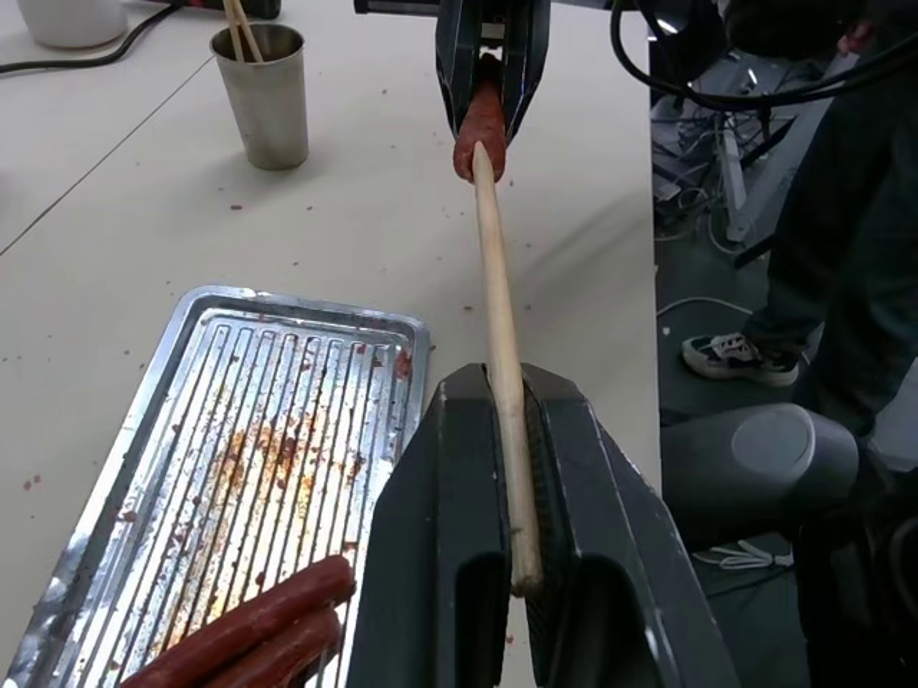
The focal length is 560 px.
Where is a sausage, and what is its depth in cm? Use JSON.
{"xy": [323, 584], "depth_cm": 22.3}
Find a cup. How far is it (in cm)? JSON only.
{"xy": [266, 92], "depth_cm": 36.6}
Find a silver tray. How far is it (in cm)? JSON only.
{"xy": [276, 412], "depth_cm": 28.9}
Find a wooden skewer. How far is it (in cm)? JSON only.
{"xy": [505, 371], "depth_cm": 8.7}
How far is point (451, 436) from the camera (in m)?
0.071
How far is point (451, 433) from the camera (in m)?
0.071
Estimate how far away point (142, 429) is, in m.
0.270
